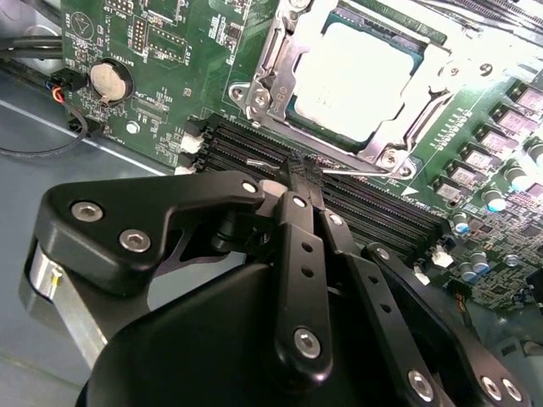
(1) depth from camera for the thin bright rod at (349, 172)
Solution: 17.8 cm
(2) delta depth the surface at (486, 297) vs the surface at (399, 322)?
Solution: 12.9 cm
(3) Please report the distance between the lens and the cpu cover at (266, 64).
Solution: 15.1 cm
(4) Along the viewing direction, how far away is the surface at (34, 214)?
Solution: 15.5 cm
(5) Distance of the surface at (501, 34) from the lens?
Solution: 12.8 cm
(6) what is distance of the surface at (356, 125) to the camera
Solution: 15.7 cm
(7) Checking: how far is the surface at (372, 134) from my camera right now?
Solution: 15.8 cm
